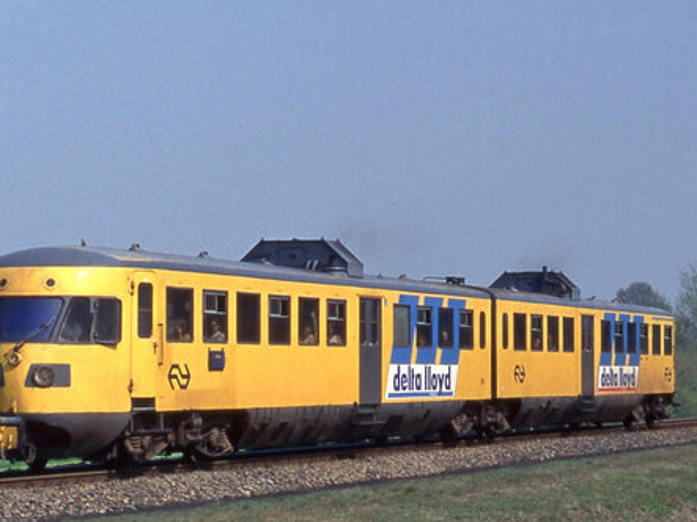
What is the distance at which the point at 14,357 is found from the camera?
23.0m

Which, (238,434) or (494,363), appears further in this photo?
(494,363)

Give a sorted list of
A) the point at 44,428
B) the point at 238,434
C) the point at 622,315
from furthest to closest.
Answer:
1. the point at 622,315
2. the point at 238,434
3. the point at 44,428

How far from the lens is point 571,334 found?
130 ft

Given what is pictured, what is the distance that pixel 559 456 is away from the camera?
33.4 meters

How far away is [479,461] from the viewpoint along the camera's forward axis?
31.4 metres

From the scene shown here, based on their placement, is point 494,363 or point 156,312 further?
point 494,363

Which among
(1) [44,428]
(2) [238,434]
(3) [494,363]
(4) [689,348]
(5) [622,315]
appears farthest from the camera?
(4) [689,348]

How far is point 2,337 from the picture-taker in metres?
23.5

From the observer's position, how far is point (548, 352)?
125ft

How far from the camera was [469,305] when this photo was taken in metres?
34.6

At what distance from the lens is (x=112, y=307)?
23358 mm

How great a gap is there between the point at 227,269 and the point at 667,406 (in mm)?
25841

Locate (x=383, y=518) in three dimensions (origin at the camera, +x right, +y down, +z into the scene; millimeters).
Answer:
(470, 3496, 20878)

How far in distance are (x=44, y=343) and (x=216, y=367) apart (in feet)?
12.2

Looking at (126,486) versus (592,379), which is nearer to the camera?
(126,486)

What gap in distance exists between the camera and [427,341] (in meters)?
32.9

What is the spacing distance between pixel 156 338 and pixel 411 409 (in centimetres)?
965

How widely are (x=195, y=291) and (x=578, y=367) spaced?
17242 millimetres

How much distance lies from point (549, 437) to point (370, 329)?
9644 millimetres

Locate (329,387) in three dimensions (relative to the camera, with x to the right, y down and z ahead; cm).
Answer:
(-36, 241, 2937)

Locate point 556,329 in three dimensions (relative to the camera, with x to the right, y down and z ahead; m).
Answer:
(5.18, 1.71, 38.57)

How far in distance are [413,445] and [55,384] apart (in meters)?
13.3
